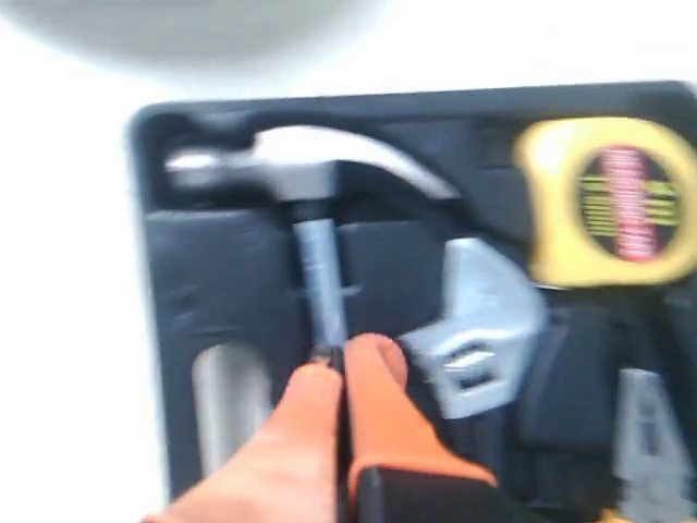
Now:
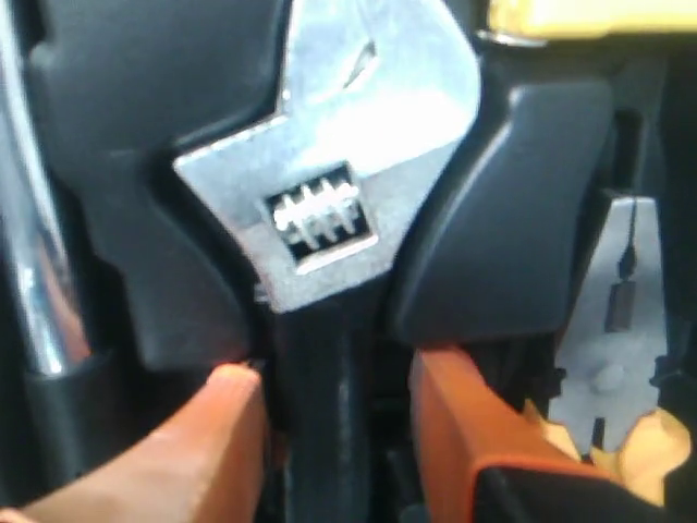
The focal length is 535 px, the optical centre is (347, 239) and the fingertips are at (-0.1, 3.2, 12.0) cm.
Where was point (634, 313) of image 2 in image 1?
[661, 444]
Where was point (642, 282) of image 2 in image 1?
[661, 423]
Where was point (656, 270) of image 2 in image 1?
[668, 416]
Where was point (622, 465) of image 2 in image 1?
out of view
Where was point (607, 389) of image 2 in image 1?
[655, 499]
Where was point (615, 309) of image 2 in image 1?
[647, 440]
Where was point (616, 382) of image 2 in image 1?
[661, 494]
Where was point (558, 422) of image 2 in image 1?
[627, 518]
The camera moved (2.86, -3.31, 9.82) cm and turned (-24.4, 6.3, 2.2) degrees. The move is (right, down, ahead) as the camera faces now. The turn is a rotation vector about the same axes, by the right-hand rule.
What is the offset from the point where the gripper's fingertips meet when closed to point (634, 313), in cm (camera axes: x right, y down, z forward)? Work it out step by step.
Match in image 1: (661, 444)
Lens distortion: small
Without the rotation = (661, 444) rotated by (24.4, -6.3, -2.2) degrees = (573, 193)
Parallax in y = 193 - 313 = -120 px
Pixels from centre = 193 - 239 = -46 px
Depth = (focal length * move down - pixels from centre * move ahead) / parallax = (535 * (-3.31) - (-46) * 9.82) / (-120) = (-1770.85 - (-451.72)) / (-120) = -1319.13 / (-120) = 11.0 cm
Right of the camera = (x - centre x) * depth / focal length = (634 - 347) * 11.0 / 535 = 5.9 cm
Down from the camera = (y - centre y) * depth / focal length = (313 - 239) * 11.0 / 535 = 1.5 cm
Offset = (right, down, depth) - fingertips = (5.9, 1.5, 11.0) - (-0.1, 3.2, 12.0) = (6.0, -1.7, -1.0) cm
Between the fingers? no
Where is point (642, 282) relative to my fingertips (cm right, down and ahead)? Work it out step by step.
Match in image 1: (661, 423)
Lens distortion: small
Without the rotation = (661, 423) rotated by (24.4, -6.3, -2.2) degrees = (576, 175)
Parallax in y = 175 - 282 = -107 px
Pixels from centre = 175 - 239 = -64 px
Depth = (focal length * move down - pixels from centre * move ahead) / parallax = (535 * (-3.31) - (-64) * 9.82) / (-107) = (-1770.85 - (-628.48)) / (-107) = -1142.37 / (-107) = 10.7 cm
Right of the camera = (x - centre x) * depth / focal length = (642 - 347) * 10.7 / 535 = 5.9 cm
Down from the camera = (y - centre y) * depth / focal length = (282 - 239) * 10.7 / 535 = 0.9 cm
Offset = (right, down, depth) - fingertips = (5.9, 0.9, 10.7) - (-0.1, 3.2, 12.0) = (6.0, -2.3, -1.3) cm
Between the fingers? no
